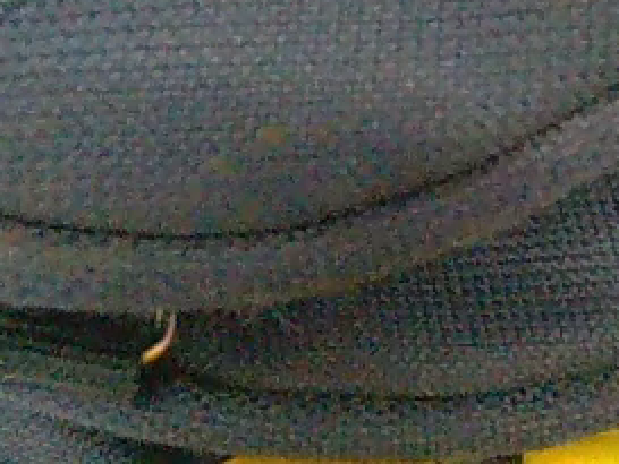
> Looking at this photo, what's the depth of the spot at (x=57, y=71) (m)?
The camera is 0.061 m from the spot at (x=57, y=71).
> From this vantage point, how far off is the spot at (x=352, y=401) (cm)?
7.2 cm from the camera.
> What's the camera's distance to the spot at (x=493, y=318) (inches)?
2.7 in from the camera.
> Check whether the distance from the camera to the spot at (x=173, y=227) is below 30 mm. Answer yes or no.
no
